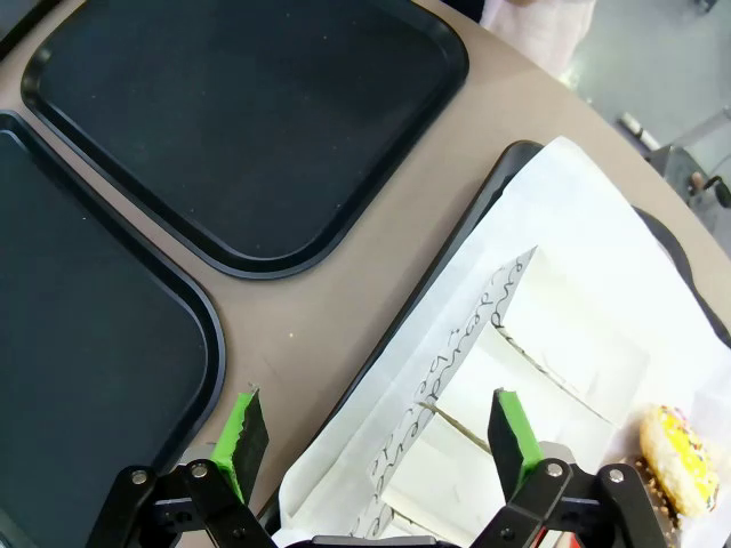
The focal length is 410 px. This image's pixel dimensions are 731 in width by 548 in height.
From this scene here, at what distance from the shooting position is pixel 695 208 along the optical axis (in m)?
1.028

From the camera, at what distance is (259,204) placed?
0.258 meters

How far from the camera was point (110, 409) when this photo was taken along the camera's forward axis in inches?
8.77

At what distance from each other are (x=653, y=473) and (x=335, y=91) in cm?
35.0

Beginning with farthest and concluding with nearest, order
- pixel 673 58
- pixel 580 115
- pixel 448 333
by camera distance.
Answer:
1. pixel 673 58
2. pixel 580 115
3. pixel 448 333

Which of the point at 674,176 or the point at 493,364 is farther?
the point at 674,176

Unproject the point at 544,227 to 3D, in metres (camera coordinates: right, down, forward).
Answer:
(0.123, -0.037, 0.266)

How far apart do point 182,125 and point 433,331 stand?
0.733 ft

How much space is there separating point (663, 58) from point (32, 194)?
7.077 ft

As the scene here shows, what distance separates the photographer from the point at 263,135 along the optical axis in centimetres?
26.7

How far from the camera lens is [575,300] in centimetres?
21.9

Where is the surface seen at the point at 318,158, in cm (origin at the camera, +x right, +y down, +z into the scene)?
(-3.2, -8.3, 26.8)

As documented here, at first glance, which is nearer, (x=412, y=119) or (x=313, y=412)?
(x=313, y=412)

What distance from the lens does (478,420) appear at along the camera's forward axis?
196 millimetres

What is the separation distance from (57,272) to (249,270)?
14.5cm

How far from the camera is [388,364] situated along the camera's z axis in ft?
0.739

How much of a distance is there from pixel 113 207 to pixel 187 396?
0.140 metres

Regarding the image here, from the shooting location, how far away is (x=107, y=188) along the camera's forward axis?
0.248 meters

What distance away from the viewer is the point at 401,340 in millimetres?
230

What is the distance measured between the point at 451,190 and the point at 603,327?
137 millimetres

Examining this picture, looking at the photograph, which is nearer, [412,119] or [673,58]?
[412,119]

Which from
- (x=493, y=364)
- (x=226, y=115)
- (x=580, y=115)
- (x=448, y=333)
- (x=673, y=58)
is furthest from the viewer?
(x=673, y=58)

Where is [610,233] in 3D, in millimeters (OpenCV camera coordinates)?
(178, -36, 264)
